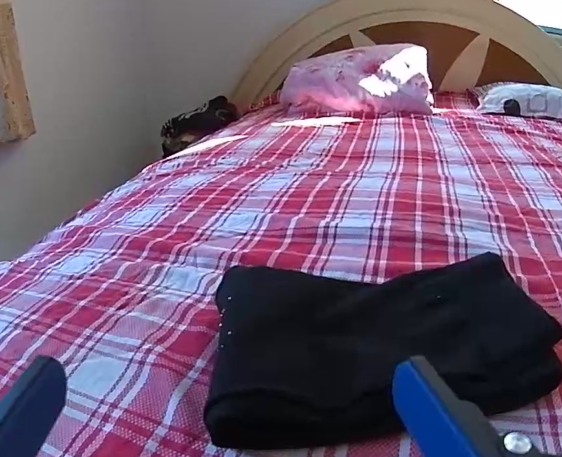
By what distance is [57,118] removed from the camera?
142.1 cm

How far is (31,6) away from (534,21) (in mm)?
2276

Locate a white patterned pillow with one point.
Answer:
(540, 105)

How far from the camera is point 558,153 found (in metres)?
0.822

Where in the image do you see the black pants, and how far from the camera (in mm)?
[382,355], 265 mm

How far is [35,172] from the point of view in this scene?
1337 millimetres

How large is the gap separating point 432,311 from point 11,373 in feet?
1.245

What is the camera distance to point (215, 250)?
48.9 centimetres

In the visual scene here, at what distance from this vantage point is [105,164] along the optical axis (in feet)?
5.622

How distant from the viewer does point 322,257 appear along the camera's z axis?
457mm

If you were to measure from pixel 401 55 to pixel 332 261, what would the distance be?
1144 millimetres

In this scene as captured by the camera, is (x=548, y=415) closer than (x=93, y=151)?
Yes

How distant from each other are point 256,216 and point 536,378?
1.427 feet

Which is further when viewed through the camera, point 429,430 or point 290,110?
point 290,110

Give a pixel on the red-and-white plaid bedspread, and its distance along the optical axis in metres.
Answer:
(369, 206), 0.565 metres

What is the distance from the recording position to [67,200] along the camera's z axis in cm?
151.0

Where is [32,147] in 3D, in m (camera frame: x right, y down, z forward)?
(-0.962, -0.331, 1.313)

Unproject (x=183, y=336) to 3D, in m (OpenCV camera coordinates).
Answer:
(-0.087, 0.097, 0.339)

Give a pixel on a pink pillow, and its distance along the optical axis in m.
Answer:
(359, 79), 1.295 m

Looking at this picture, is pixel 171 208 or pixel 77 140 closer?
pixel 171 208

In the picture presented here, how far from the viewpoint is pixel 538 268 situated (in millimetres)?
395
